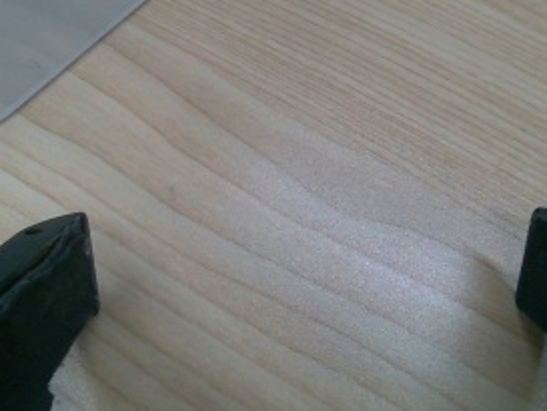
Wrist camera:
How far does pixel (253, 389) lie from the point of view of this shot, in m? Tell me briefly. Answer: Close to 0.091 m.
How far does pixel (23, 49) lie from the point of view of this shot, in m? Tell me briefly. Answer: I'd estimate 0.126 m.
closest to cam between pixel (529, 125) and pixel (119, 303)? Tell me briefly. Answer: Pixel (119, 303).
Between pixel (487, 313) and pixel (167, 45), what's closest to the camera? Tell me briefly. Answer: Pixel (487, 313) is closer to the camera.
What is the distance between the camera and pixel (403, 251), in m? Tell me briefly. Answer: 0.103 m or so.
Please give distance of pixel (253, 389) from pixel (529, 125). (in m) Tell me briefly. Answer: They're about 0.100 m apart.
